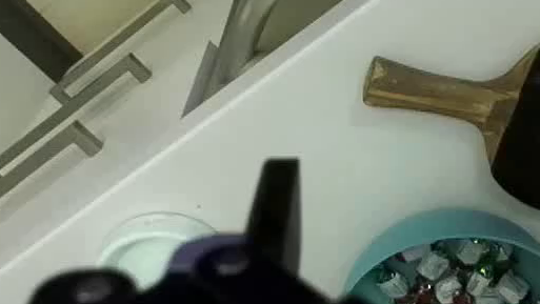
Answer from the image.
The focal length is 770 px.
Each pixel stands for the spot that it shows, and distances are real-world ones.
The straight-line distance between the point at (14,179) and the point at (151,231) is 203 millimeters.
Along the camera's viewing axis, the point at (151,231) is 565 millimeters out.
In camera coordinates, the point at (171,174) has a depth of 567 millimeters.
Between the point at (172,279) and the point at (14,179), the lens is nearest to the point at (172,279).
The depth of the point at (120,7) is 1507 millimeters.
The point at (448,29) is more remote from the camera than the point at (132,283) by 384 millimeters.
